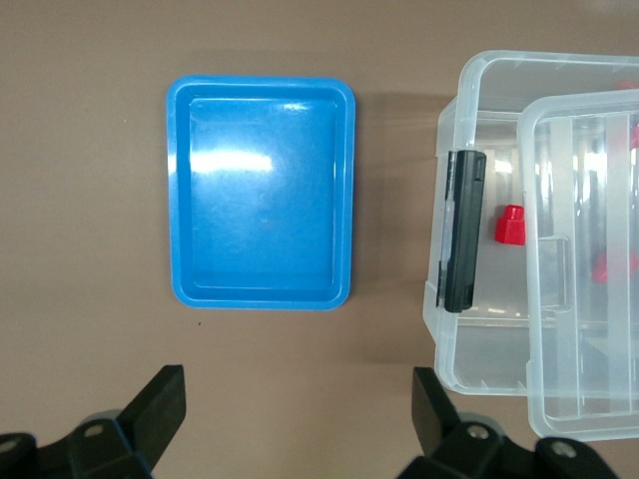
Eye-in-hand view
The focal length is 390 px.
- pixel of the handle: 461,229
- red block pixel: 512,225
- the empty blue tray camera depth: 22.9 in
